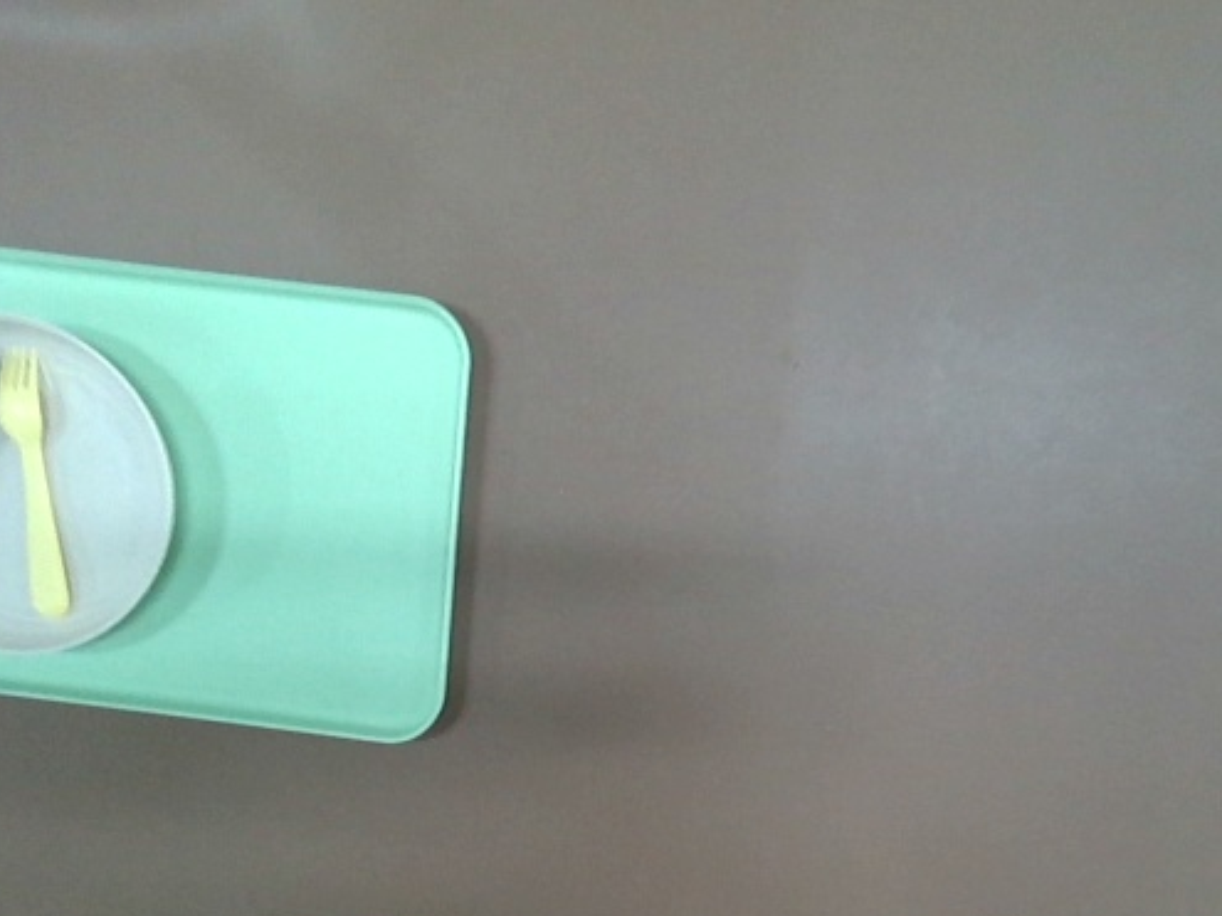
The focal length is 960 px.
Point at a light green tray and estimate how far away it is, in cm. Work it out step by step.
Location: (309, 406)
Edges: (174, 714), (225, 277)
Size in the image = √((225 − 174)² + (714 − 277)²) = 440 px
Real size ≈ 26.6 cm
Depth = focal length × real size ÷ size in the image = 960 × 26.6 ÷ 440 = 58.0 cm
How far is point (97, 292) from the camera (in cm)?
55.5
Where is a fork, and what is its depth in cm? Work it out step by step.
Location: (18, 401)
Edges: (12, 351), (47, 615)
Size in the image = √((47 − 12)² + (615 − 351)²) = 266 px
Real size ≈ 15.6 cm
Depth = focal length × real size ÷ size in the image = 960 × 15.6 ÷ 266 = 56.3 cm
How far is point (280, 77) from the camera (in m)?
0.539
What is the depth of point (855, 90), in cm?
52.8
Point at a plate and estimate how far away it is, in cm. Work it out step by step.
Location: (112, 480)
Edges: (67, 334), (67, 648)
Size in the image = 648 − 334 = 314 px
Real size ≈ 18.6 cm
Depth = focal length × real size ÷ size in the image = 960 × 18.6 ÷ 314 = 56.9 cm
